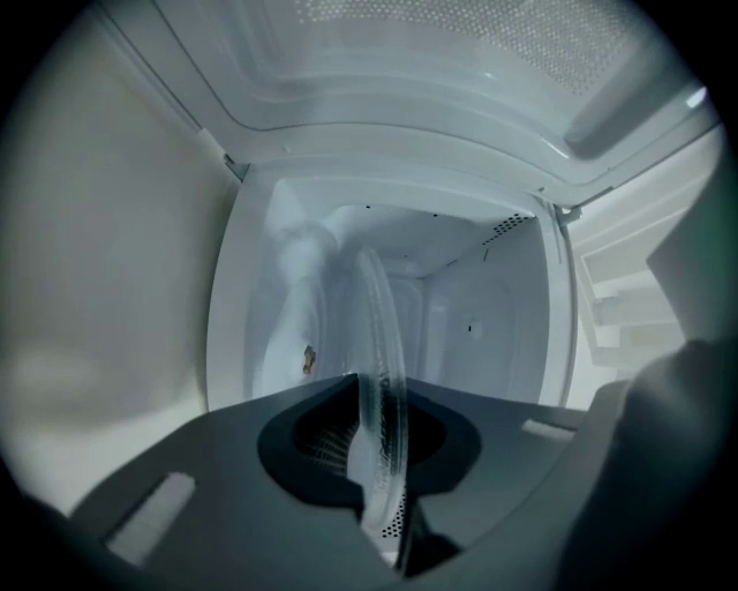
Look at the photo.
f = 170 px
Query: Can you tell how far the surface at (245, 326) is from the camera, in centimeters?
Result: 8.2 cm
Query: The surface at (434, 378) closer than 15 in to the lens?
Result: Yes
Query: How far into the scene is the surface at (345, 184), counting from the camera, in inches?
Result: 3.9 in
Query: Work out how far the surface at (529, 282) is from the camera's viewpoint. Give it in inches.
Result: 3.9 in
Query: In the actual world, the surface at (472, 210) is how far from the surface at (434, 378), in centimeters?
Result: 28.0 cm
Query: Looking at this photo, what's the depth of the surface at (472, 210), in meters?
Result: 0.110 m
